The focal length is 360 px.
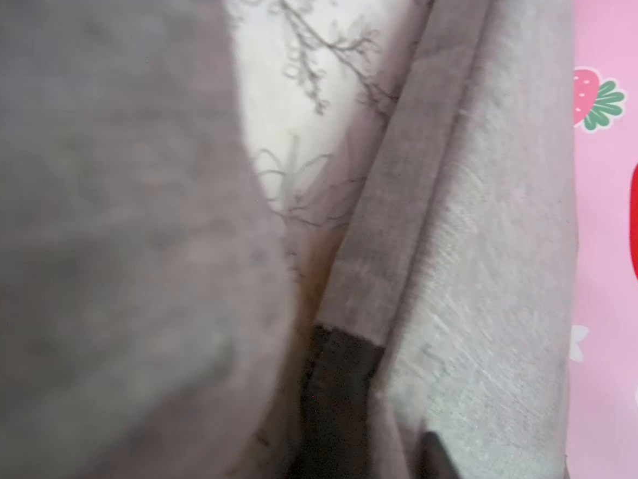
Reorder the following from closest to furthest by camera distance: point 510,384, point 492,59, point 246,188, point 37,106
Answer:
point 37,106
point 246,188
point 492,59
point 510,384

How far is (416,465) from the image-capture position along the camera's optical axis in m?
0.07

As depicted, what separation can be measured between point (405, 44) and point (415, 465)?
10.9cm

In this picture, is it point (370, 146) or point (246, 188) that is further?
point (370, 146)

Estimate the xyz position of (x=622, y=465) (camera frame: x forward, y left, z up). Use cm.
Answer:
(38.3, -36.4, -25.4)

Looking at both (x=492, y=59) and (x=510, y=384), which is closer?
(x=492, y=59)

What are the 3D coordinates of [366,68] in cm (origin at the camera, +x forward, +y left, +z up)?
(9.9, -1.3, 4.4)

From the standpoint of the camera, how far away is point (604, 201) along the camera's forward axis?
1.260 ft

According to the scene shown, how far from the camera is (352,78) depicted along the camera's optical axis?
9.5cm

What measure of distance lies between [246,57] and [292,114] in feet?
0.05

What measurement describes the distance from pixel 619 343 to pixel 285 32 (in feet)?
1.63

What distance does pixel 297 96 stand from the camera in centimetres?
8.2

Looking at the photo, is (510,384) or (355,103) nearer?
(355,103)

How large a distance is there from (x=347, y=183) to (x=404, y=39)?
0.165 ft

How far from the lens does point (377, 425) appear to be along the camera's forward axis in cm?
6.7

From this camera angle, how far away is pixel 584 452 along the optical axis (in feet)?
1.34

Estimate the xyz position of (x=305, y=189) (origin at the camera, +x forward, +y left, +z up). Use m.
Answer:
(0.087, 0.003, 0.011)

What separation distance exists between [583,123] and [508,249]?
1.350 ft

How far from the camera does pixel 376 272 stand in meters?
0.08

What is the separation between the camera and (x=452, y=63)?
0.320 ft

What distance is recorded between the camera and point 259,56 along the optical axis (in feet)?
0.24

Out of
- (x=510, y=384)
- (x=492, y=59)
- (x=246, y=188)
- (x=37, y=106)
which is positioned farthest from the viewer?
(x=510, y=384)
